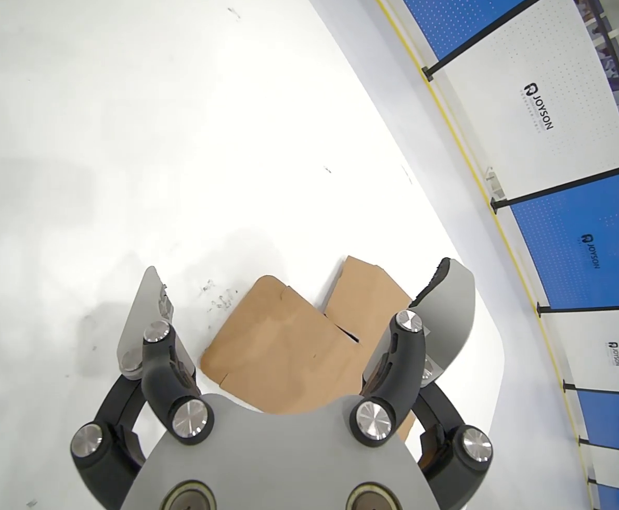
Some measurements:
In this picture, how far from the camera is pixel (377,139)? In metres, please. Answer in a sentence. Seen from the camera, pixel (377,139) lies at a depth of 0.322m.
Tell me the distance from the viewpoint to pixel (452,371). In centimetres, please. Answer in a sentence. The z-distance from the camera to pixel (452,371) is 32.3cm.
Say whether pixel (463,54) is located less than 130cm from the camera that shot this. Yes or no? No
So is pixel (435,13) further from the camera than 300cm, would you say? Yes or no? No
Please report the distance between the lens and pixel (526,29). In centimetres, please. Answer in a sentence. Pixel (526,29) sits 163.3cm from the camera.
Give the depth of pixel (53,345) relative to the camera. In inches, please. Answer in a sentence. The distance from the camera to pixel (53,345) is 4.6in.
